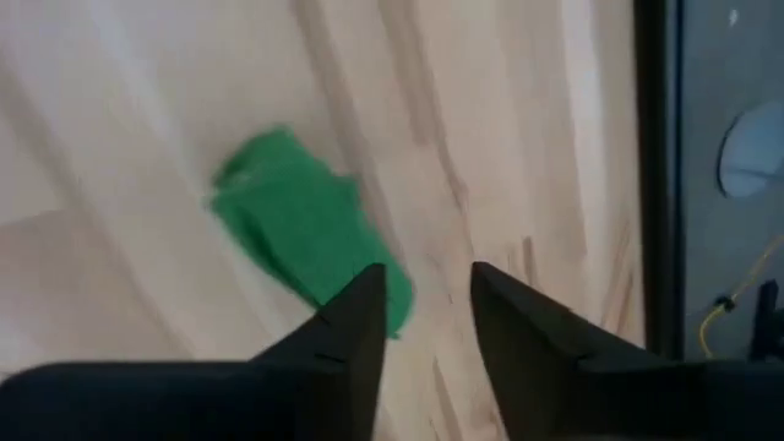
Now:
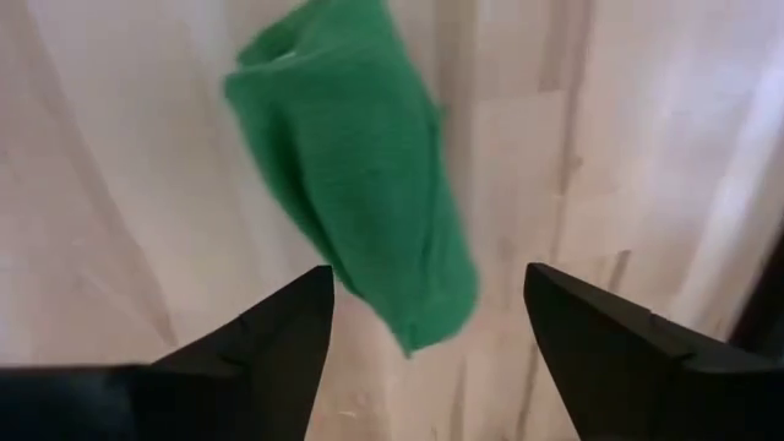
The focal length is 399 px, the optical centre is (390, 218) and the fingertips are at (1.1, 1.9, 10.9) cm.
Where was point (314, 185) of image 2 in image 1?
[278, 249]
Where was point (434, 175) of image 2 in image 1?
[356, 228]
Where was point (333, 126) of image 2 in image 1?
[281, 212]
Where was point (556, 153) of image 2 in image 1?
[445, 183]
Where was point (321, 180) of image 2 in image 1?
[282, 245]
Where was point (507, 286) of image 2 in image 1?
[445, 285]
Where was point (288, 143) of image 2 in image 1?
[256, 227]
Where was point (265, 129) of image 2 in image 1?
[238, 221]
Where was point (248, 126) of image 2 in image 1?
[229, 223]
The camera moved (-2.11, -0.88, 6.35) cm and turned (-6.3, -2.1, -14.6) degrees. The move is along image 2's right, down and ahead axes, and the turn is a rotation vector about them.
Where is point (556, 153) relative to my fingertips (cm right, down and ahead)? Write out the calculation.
Same point in image 1: (445, 183)
Lens distortion: small
Without the rotation = (445, 183) rotated by (6.3, 2.1, 14.6) degrees = (474, 156)
Shift in x = 474 - 556 = -82 px
Pixels from centre = 474 - 390 = 84 px
Depth = (focal length * move right - pixels from centre * move ahead) / shift = (399 * (-2.11) - 84 * 6.35) / (-82) = (-841.89 - 533.4) / (-82) = -1375.29 / (-82) = 16.8 cm
Right of the camera = (x - centre x) * depth / focal length = (556 - 390) * 16.8 / 399 = 7.0 cm
Down from the camera = (y - centre y) * depth / focal length = (153 - 218) * 16.8 / 399 = -2.7 cm
From the fingertips = (right, down, depth) - fingertips = (7.0, -2.7, 16.8) - (1.1, 1.9, 10.9) = (5.9, -4.6, 5.9) cm
Would closing now pinch that exact spot? no
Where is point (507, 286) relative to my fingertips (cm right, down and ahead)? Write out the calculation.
Same point in image 1: (445, 285)
Lens distortion: small
Without the rotation = (445, 285) rotated by (6.3, 2.1, 14.6) degrees = (446, 255)
Shift in x = 446 - 507 = -61 px
Pixels from centre = 446 - 390 = 56 px
Depth = (focal length * move right - pixels from centre * move ahead) / shift = (399 * (-2.11) - 56 * 6.35) / (-61) = (-841.89 - 355.6) / (-61) = -1197.49 / (-61) = 19.6 cm
Right of the camera = (x - centre x) * depth / focal length = (507 - 390) * 19.6 / 399 = 5.7 cm
Down from the camera = (y - centre y) * depth / focal length = (286 - 218) * 19.6 / 399 = 3.3 cm
From the fingertips = (right, down, depth) - fingertips = (5.7, 3.3, 19.6) - (1.1, 1.9, 10.9) = (4.6, 1.4, 8.7) cm
Would closing now pinch that exact spot? no
